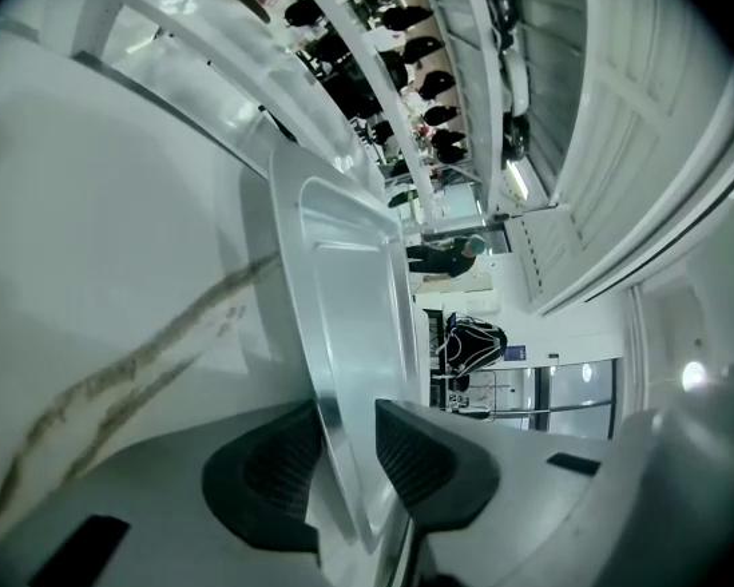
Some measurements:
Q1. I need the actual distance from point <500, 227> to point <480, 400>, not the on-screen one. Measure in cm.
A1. 377

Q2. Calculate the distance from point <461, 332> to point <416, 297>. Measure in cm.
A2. 282

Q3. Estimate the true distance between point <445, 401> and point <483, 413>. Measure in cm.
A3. 277

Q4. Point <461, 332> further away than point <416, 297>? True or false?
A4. false

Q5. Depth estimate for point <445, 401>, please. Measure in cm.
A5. 125

